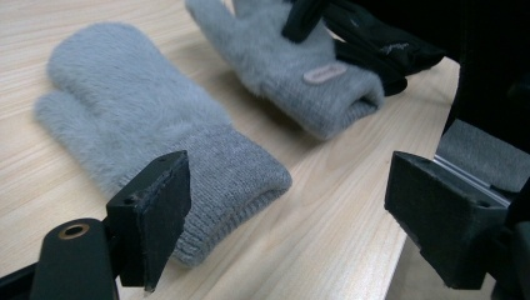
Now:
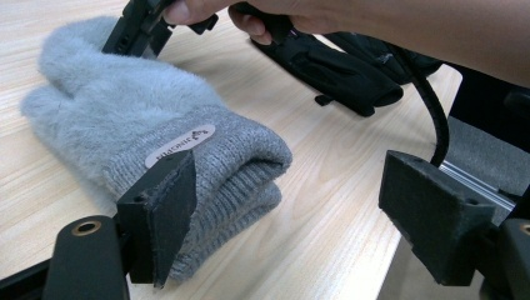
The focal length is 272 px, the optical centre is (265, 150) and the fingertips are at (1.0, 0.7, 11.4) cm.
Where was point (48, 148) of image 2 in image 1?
[48, 132]
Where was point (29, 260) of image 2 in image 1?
[30, 247]
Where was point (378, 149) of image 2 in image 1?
[384, 138]
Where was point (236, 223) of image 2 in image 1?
[246, 209]
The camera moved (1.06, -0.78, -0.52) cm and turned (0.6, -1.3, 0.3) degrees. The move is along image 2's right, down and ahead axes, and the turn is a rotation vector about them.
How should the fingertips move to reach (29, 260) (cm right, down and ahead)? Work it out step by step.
Match in image 1: (30, 247)
Lens distortion: small
Without the rotation = (30, 247) rotated by (-0.6, 1.3, -0.3) degrees = (40, 250)
Parallax in x = 40 - 29 = 11 px
Pixels from centre = 40 - 265 = -225 px
Depth = (focal length · move right - pixels from centre · move ahead) / parallax = (272 · 1.06 - (-225) · (-0.52)) / 11 = (288.32 - 117) / 11 = 171.32 / 11 = 15.6 cm
Right of the camera ≈ -13.7 cm
Down from the camera ≈ 6.4 cm
Offset = (right, down, depth) - fingertips = (-13.7, 6.4, 15.6) - (1.0, 0.7, 11.4) = (-14.7, 5.7, 4.2) cm
Between the fingers? no
